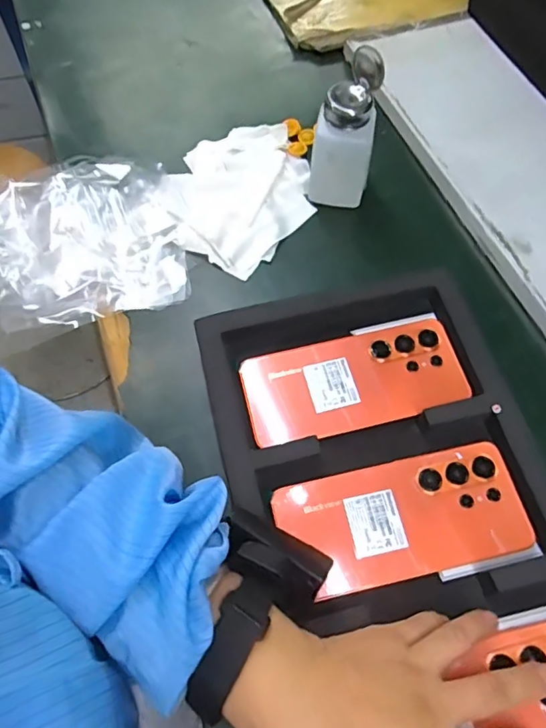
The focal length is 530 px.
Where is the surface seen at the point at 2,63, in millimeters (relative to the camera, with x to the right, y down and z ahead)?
(-535, -593, 1050)

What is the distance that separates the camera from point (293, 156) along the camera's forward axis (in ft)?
1.799

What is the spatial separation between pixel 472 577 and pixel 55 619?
0.265m

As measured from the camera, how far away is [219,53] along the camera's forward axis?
65.9 centimetres

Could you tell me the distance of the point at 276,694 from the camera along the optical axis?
0.869 ft

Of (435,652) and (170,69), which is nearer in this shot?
(435,652)

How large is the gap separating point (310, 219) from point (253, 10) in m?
0.375

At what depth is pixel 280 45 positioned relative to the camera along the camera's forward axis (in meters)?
0.670

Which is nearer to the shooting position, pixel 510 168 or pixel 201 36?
pixel 510 168

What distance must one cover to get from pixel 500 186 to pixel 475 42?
0.232 m

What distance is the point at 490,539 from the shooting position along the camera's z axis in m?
0.365

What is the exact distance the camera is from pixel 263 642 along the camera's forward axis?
0.274 meters

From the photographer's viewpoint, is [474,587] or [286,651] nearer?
[286,651]

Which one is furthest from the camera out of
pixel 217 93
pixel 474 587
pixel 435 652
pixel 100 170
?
pixel 217 93

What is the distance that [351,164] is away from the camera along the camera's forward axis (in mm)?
488

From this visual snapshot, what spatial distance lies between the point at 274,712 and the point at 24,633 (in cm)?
12.6

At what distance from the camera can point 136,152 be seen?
1.848ft

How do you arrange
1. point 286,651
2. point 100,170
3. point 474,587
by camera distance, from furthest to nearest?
point 100,170 > point 474,587 > point 286,651

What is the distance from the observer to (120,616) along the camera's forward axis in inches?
10.48

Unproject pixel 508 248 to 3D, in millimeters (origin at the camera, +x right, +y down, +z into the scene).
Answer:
(210, -103, 472)

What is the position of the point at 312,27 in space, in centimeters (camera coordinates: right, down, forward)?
(4.8, -41.7, 65.8)

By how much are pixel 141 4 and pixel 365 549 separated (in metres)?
0.725

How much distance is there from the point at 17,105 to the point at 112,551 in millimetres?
1183
